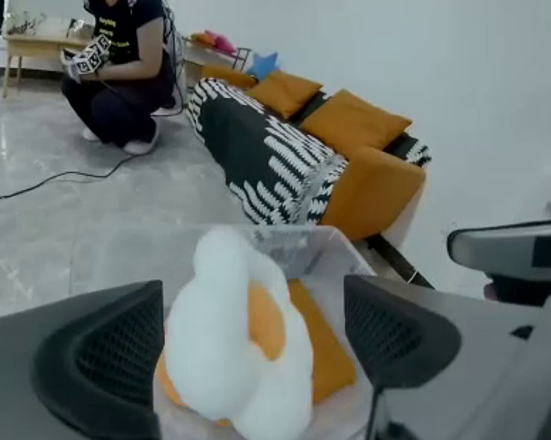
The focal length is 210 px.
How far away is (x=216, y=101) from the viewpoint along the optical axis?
1.24 meters

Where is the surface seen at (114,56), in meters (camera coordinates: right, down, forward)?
(-0.706, -0.692, 0.607)

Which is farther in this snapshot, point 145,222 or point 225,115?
point 225,115

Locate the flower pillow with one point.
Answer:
(236, 345)

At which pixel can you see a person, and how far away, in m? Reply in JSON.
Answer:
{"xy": [115, 40], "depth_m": 0.551}

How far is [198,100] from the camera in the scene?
1418 mm

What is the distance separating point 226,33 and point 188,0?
1.766 ft

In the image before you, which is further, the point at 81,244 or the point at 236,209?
the point at 236,209

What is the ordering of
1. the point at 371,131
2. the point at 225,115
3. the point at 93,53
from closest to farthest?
the point at 93,53
the point at 371,131
the point at 225,115

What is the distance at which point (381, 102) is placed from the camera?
109.5 centimetres

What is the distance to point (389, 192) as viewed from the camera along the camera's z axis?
79.8cm

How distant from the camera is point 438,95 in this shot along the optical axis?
0.86m

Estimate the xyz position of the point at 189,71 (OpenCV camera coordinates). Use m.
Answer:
(-0.883, -1.516, 1.761)

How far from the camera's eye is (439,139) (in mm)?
917

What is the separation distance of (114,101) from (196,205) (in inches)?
23.19

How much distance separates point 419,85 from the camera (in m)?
0.92

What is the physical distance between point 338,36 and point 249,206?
1.39m

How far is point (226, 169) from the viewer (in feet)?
3.82

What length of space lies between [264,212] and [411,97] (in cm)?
102.6
